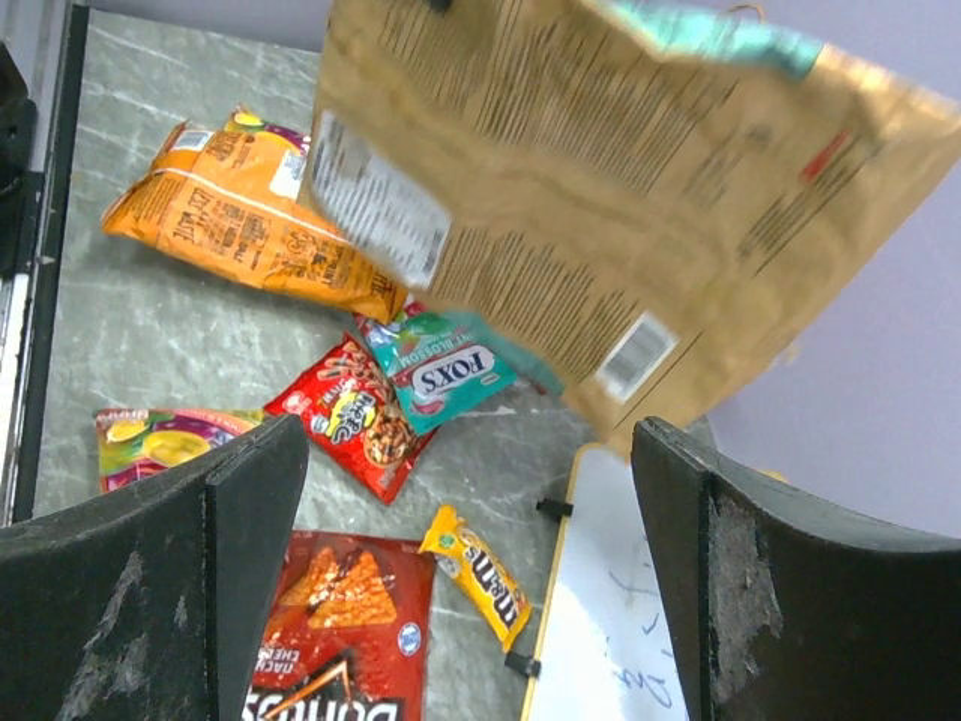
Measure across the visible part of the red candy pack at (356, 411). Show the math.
Physical span ≈ 13.3 cm
Edges: (304, 371), (416, 457)
Span in pixels = √((416 − 304)² + (457 − 371)²) = 141 px
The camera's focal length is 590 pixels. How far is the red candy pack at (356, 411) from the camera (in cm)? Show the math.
Distance = focal length × physical span ÷ span in pixels = 590 × 13.3 ÷ 141 = 55.7 cm
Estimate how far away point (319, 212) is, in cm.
33.5
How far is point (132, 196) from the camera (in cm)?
53.9
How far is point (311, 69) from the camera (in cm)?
74.8
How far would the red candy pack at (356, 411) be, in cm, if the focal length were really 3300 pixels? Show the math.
Distance = focal length × physical span ÷ span in pixels = 3300 × 13.3 ÷ 141 = 311.3 cm
